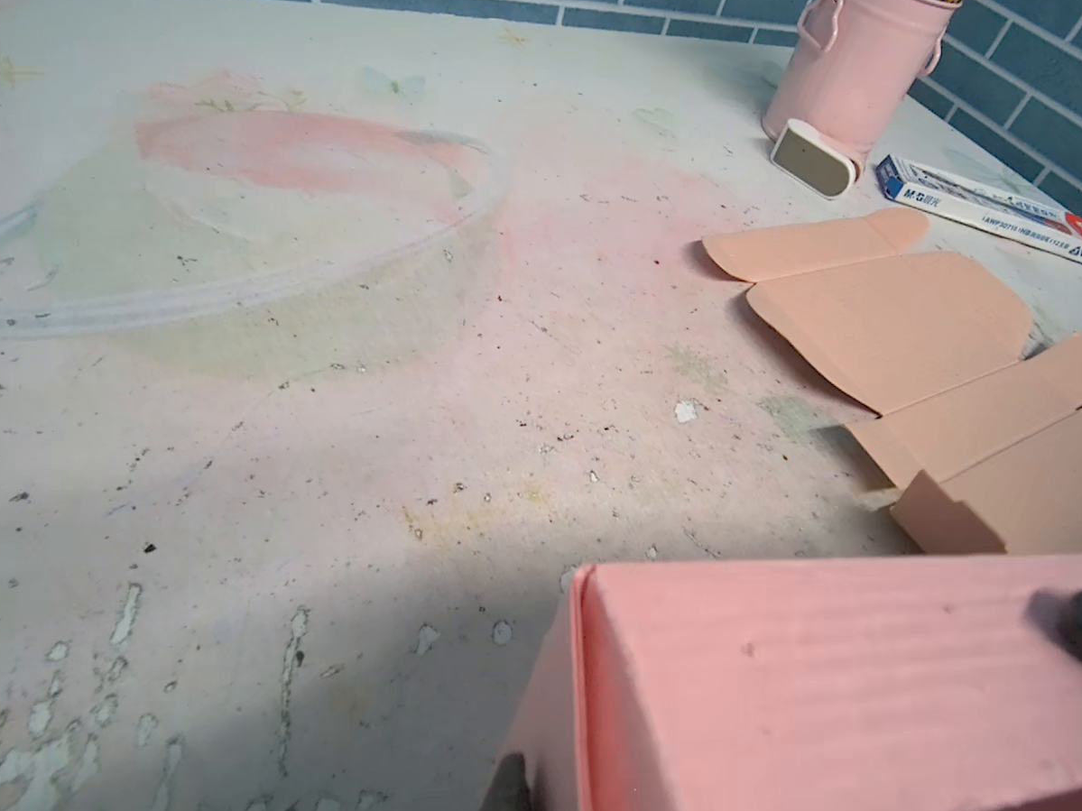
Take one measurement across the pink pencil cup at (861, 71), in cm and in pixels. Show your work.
Actual size ≈ 8.8 cm
Opposite edges: (797, 42), (906, 91)
Size in pixels = √((906 - 797)² + (91 - 42)²) = 120 px
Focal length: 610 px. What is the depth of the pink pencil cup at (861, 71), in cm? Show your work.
Depth = focal length · actual size / size in pixels = 610 · 8.8 / 120 = 44.7 cm
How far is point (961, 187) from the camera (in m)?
0.51
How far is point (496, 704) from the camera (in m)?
0.18
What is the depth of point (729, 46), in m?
0.62
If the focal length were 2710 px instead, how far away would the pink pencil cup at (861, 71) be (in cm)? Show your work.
Depth = focal length · actual size / size in pixels = 2710 · 8.8 / 120 = 198.7 cm
